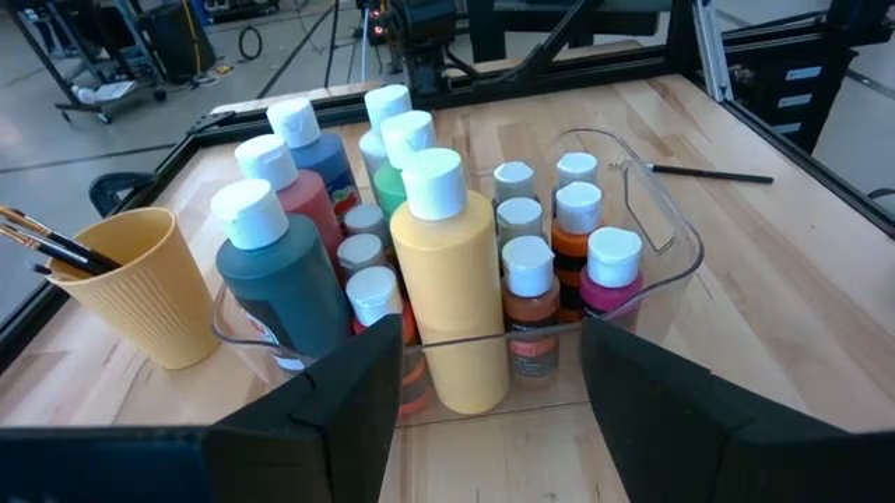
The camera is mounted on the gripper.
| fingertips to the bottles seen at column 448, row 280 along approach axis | 9.5 cm. |
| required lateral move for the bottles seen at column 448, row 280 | Left. |
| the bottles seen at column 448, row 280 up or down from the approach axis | Down. |
